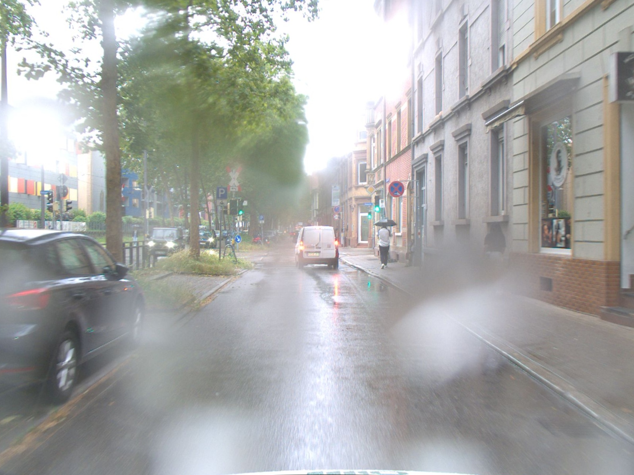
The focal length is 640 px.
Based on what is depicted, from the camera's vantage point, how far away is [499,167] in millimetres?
15540

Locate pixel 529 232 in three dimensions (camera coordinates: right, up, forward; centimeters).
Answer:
(440, 9, 1317)

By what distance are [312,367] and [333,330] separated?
293cm

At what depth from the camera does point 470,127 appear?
1730cm

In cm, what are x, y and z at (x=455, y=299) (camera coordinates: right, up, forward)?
(303, -128, 1402)

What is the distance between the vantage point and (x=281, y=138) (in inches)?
2292

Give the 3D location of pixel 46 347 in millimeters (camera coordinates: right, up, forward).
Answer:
(-2171, -844, 5174)

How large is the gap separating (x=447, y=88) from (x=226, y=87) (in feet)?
23.7

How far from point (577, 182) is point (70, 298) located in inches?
340

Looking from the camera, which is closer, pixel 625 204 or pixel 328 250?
pixel 625 204

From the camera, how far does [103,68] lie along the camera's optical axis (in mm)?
12248

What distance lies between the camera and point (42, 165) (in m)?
69.0

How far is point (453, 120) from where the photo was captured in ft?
64.1

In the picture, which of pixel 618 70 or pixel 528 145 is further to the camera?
pixel 528 145

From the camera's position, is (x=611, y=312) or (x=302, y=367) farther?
(x=611, y=312)

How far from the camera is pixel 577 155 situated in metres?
10.9

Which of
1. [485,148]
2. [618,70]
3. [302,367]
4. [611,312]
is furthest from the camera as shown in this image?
[485,148]

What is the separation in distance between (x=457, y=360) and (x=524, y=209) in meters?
6.51

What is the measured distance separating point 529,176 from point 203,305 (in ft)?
23.1

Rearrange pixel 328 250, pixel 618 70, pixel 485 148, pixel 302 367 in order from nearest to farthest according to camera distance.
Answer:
pixel 302 367 → pixel 618 70 → pixel 485 148 → pixel 328 250

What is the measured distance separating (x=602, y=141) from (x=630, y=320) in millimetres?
2780

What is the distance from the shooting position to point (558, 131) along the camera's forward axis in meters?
13.0

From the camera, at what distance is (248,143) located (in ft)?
182
